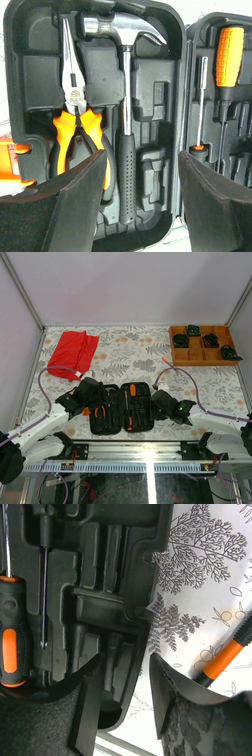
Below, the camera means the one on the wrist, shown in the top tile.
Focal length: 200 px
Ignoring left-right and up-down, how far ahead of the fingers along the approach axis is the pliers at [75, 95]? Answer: 4.7 cm
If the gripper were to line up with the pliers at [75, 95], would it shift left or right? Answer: left
